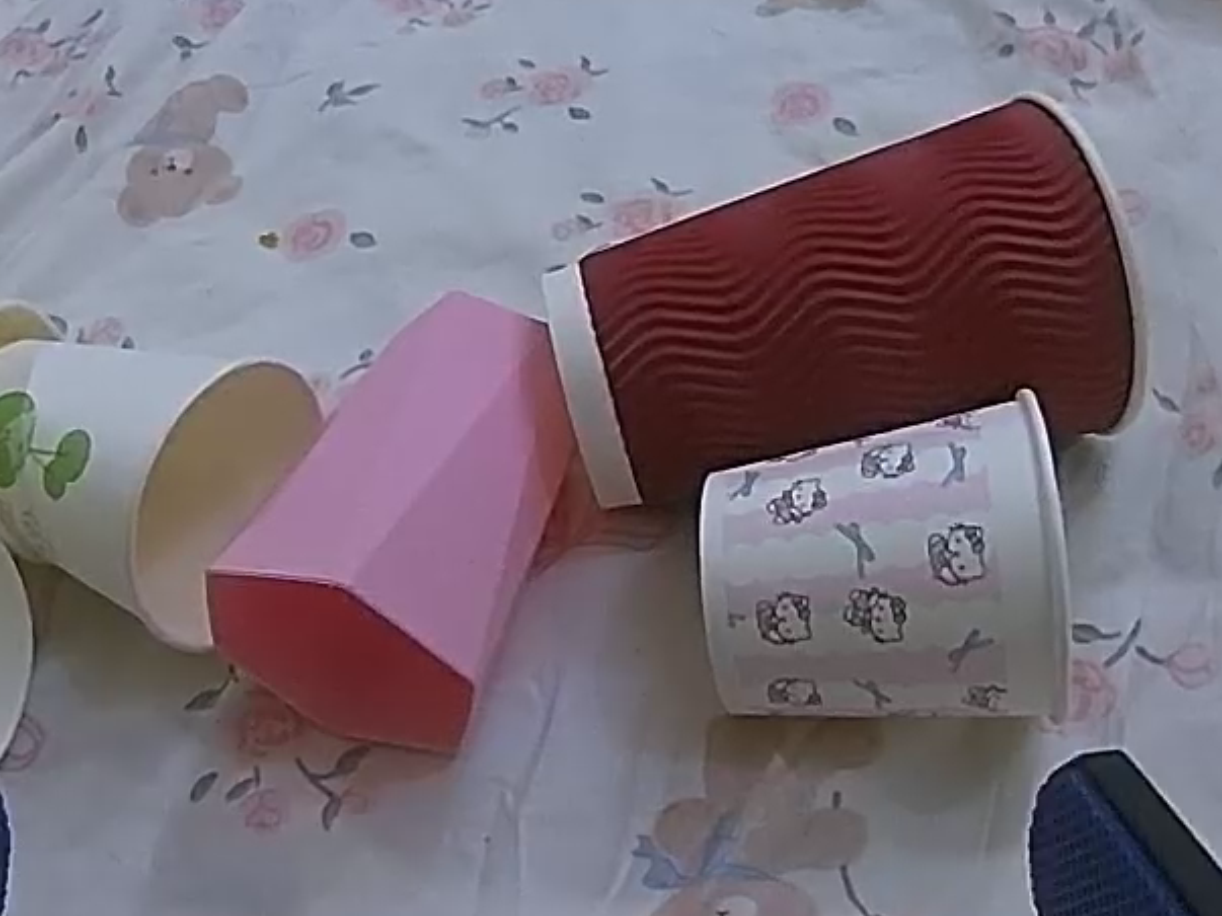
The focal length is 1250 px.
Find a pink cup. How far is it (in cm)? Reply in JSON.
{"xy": [404, 525], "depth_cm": 25.1}
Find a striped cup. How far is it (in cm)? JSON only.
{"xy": [882, 566], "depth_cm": 22.9}
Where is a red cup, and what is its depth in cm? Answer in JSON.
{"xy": [852, 323], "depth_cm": 25.9}
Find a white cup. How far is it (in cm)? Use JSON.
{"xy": [140, 485], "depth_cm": 25.9}
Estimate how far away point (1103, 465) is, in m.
0.29
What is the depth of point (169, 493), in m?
0.26
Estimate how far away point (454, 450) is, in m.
0.27
